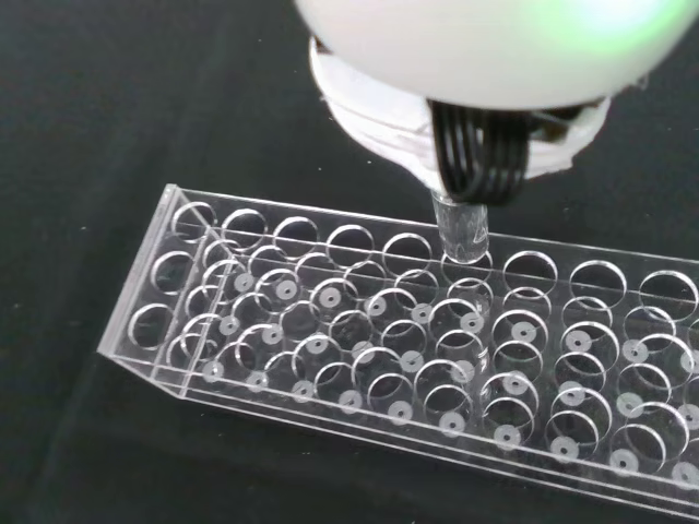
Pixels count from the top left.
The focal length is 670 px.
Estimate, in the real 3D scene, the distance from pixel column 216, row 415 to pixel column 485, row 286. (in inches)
5.6 inches
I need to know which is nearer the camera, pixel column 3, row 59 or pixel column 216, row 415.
pixel column 216, row 415
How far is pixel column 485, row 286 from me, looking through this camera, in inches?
12.6 inches
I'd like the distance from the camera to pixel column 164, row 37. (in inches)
17.1 inches
